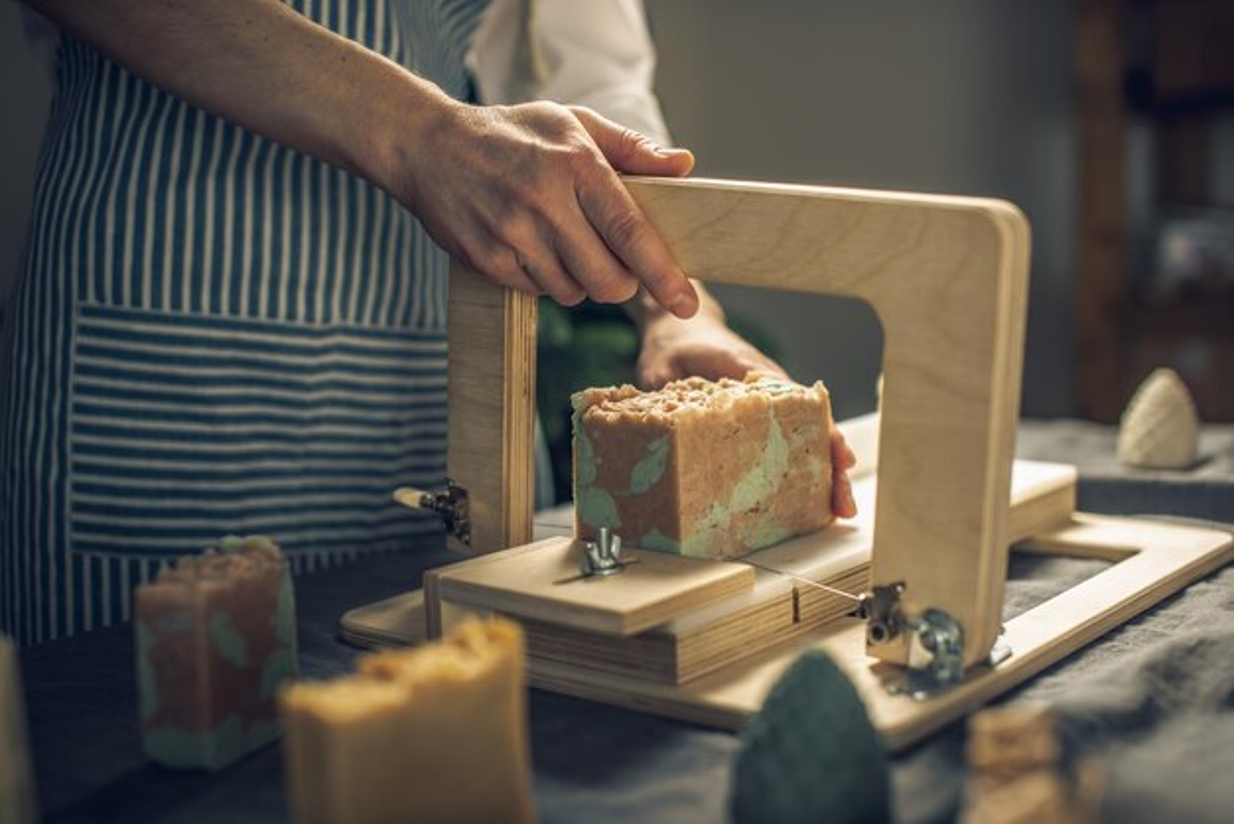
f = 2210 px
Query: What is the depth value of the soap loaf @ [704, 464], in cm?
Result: About 110.2 cm
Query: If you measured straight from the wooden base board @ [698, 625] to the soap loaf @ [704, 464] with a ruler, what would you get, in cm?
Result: About 10.7 cm
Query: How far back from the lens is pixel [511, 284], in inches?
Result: About 46.0 in
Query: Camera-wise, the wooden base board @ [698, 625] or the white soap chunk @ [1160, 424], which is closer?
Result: The wooden base board
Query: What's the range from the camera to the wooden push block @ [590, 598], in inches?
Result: About 39.4 in
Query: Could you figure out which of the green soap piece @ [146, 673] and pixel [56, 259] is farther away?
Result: Pixel [56, 259]
